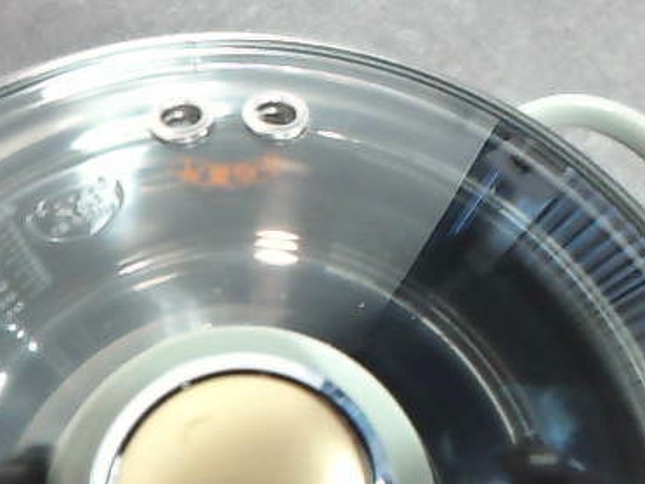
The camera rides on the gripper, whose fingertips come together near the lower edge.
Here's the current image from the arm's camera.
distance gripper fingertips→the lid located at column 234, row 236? 9.9 cm.
